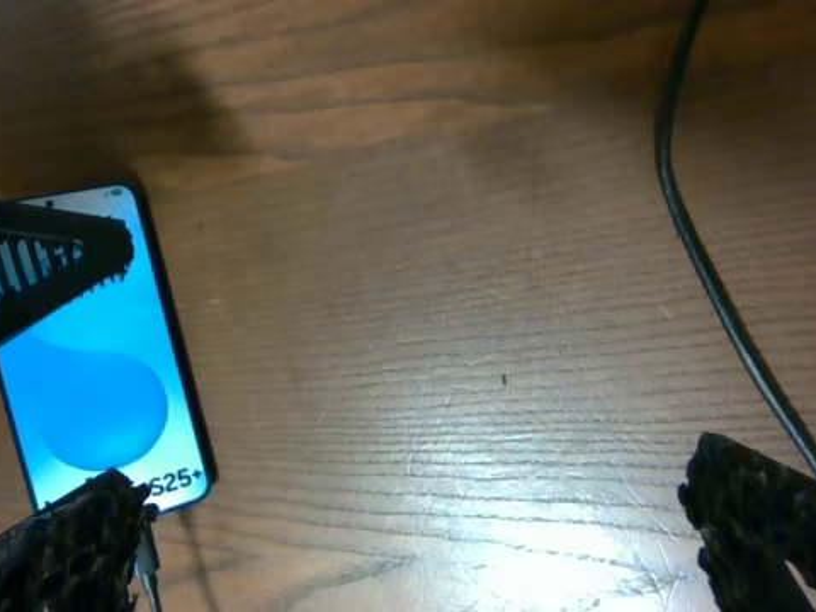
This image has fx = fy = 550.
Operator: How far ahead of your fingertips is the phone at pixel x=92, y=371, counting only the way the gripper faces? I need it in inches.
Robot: 5.9
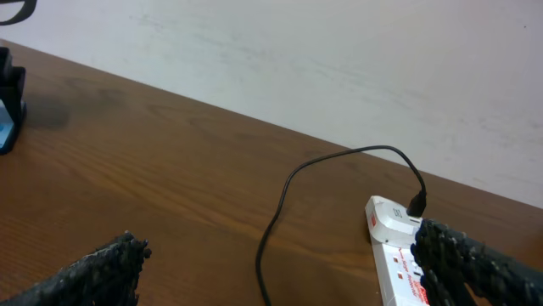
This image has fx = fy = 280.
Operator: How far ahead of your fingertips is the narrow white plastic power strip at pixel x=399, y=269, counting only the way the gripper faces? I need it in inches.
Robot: 5.9
